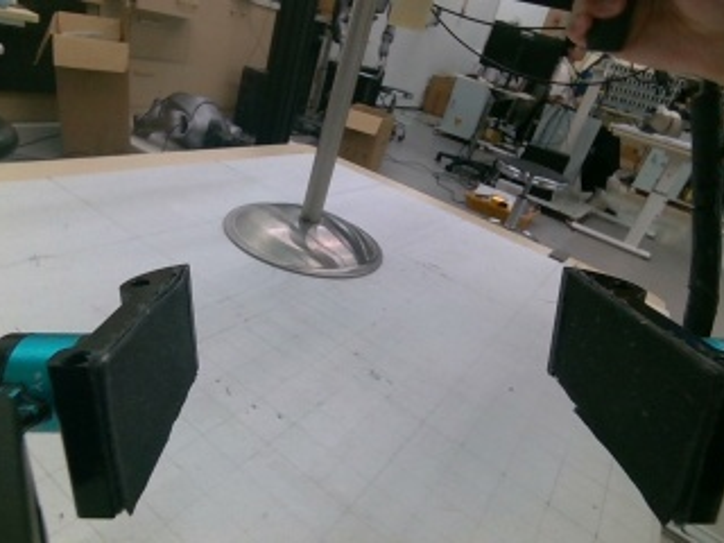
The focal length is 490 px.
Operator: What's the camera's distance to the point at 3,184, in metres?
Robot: 0.379 m from the camera.
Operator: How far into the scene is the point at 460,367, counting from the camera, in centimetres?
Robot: It's 33.7 cm away.
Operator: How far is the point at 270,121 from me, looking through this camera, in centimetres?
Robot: Somewhere near 211.1 cm.
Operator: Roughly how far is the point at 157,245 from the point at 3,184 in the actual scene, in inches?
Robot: ~5.8 in
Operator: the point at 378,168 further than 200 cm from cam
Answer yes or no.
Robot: yes
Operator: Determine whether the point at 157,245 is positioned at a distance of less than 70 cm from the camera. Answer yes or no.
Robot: yes
